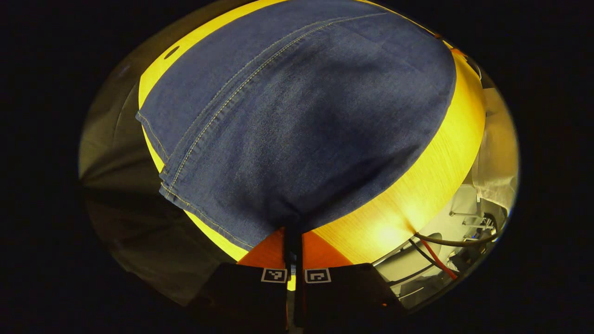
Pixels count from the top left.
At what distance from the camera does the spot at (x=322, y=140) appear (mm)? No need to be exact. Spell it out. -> One hundred twenty millimetres.
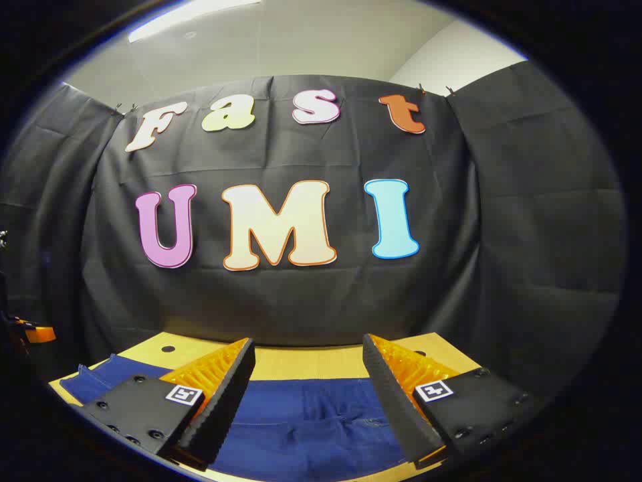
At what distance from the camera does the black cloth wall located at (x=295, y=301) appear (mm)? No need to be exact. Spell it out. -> Five hundred ninety-eight millimetres.
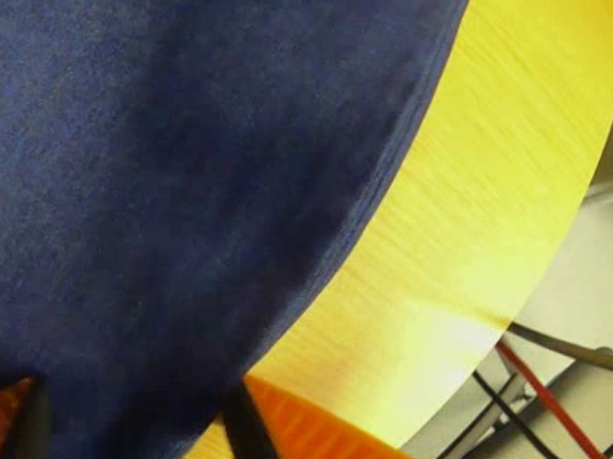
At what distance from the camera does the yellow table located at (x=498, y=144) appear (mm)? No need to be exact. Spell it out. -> One hundred fifty-two millimetres.
